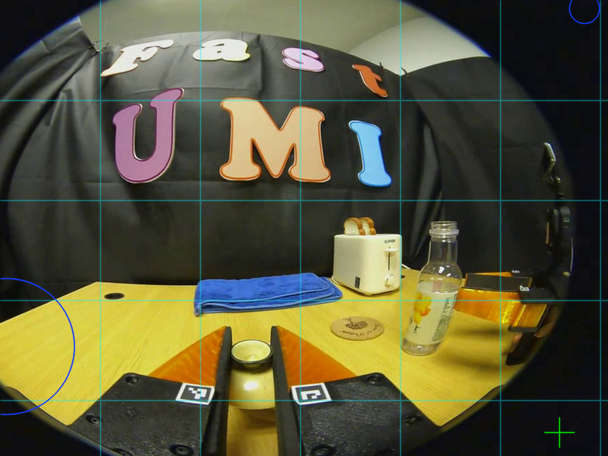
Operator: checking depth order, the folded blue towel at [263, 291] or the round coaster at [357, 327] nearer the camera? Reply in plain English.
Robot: The round coaster.
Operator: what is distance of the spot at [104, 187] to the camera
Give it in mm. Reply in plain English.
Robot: It's 440 millimetres away.
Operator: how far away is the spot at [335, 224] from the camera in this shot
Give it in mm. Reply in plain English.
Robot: Roughly 712 millimetres from the viewpoint.
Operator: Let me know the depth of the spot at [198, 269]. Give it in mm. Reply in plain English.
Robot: Maybe 572 millimetres.
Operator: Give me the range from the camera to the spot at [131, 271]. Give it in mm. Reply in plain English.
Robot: It's 497 millimetres away.
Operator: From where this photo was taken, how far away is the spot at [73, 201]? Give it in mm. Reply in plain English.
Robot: It's about 374 millimetres away.
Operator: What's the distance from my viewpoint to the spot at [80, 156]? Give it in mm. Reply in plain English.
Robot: The camera is 371 millimetres from the spot at [80, 156].
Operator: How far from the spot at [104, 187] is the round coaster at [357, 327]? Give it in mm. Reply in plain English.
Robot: That's roughly 774 millimetres.
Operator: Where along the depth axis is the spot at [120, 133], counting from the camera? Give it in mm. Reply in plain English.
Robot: Roughly 436 millimetres from the viewpoint.
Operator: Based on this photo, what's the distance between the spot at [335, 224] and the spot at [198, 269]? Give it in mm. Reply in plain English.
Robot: About 457 millimetres apart.
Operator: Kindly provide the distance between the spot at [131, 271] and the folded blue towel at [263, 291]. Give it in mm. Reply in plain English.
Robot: Somewhere around 419 millimetres.
